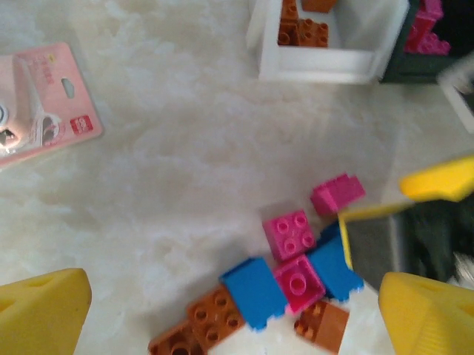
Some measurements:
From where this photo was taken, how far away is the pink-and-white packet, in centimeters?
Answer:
23.4 cm
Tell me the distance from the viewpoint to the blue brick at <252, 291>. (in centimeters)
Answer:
20.0 cm
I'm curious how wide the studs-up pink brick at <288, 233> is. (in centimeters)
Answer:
3.5 cm
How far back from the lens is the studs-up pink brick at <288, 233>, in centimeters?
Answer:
22.8 cm
